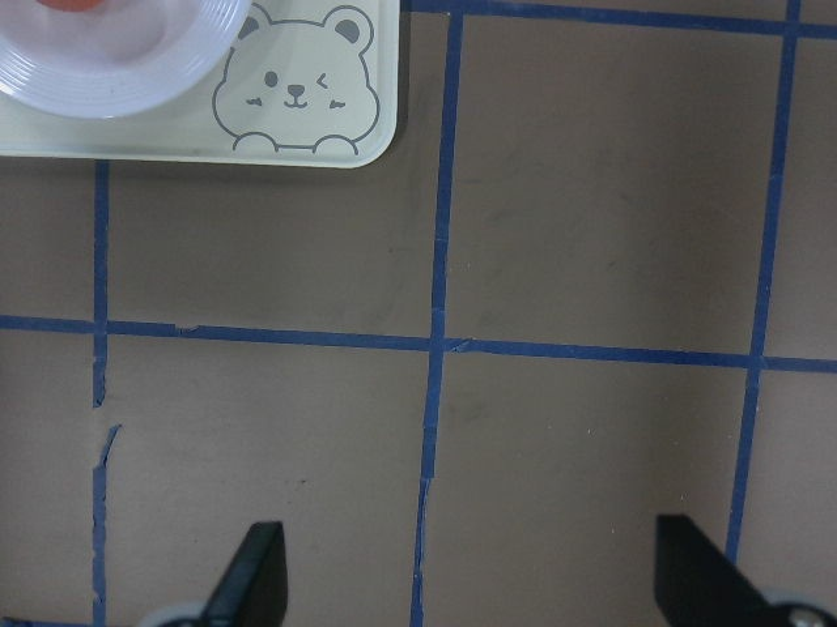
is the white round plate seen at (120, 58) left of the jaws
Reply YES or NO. YES
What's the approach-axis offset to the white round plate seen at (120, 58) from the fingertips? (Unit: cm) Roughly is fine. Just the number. 28
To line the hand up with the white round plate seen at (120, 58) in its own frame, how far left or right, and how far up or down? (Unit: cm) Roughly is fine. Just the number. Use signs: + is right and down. [-22, -21]
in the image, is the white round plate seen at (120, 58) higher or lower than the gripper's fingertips higher
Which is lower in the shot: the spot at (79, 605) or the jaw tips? the spot at (79, 605)
